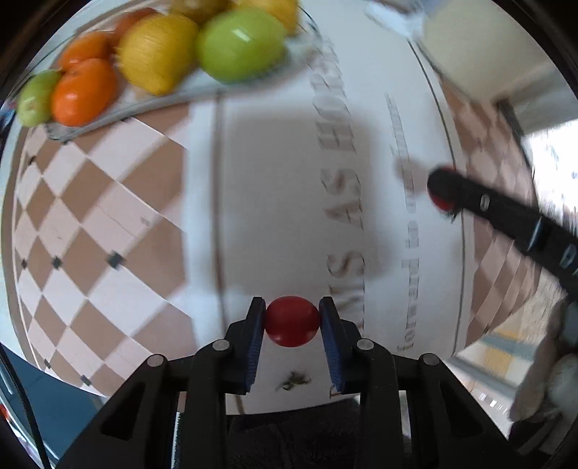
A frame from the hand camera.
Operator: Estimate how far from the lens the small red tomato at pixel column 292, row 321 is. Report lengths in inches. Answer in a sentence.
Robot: Along the camera's viewing axis, the small red tomato at pixel column 292, row 321 is 4.2 in out.
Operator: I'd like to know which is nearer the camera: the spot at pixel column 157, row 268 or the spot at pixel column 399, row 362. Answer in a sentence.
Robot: Between the spot at pixel column 157, row 268 and the spot at pixel column 399, row 362, the one more in the foreground is the spot at pixel column 399, row 362.
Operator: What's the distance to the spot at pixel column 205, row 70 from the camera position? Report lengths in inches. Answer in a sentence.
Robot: The spot at pixel column 205, row 70 sits 4.2 in from the camera.
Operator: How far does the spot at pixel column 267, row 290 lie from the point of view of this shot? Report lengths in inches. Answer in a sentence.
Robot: From the lens, the spot at pixel column 267, row 290 is about 5.8 in away.
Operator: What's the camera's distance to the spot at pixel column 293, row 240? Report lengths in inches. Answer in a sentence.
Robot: The estimated depth of the spot at pixel column 293, row 240 from the camera is 5.9 in.
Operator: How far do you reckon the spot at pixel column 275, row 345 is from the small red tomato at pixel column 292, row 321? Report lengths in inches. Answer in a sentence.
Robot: The straight-line distance between the spot at pixel column 275, row 345 and the small red tomato at pixel column 292, row 321 is 2.1 in.
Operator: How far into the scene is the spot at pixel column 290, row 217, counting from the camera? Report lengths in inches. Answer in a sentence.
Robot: The spot at pixel column 290, row 217 is at a depth of 5.9 in.
